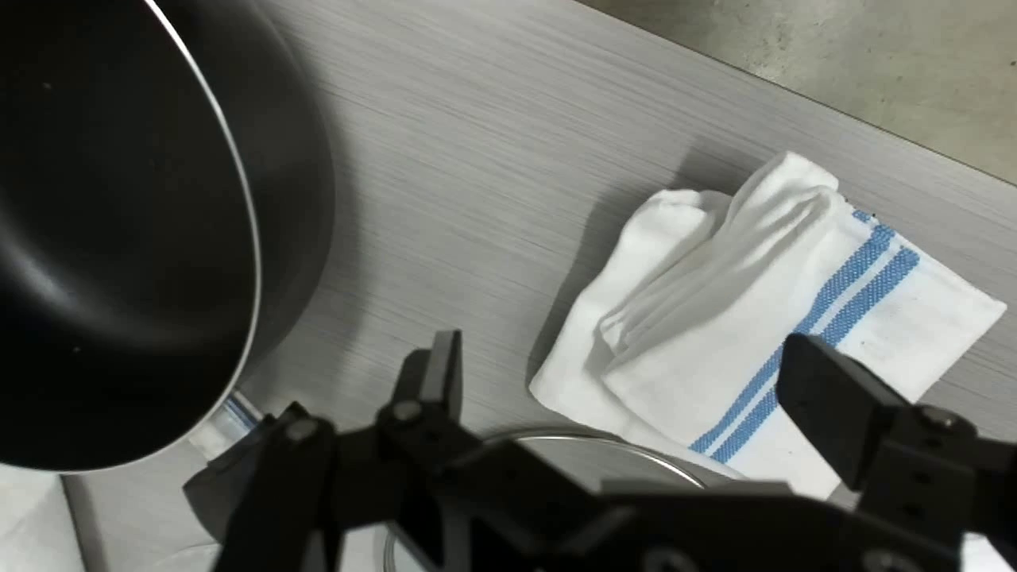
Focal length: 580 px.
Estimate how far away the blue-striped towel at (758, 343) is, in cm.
28.7
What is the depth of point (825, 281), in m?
0.271
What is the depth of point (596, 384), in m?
0.330
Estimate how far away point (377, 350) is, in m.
0.343
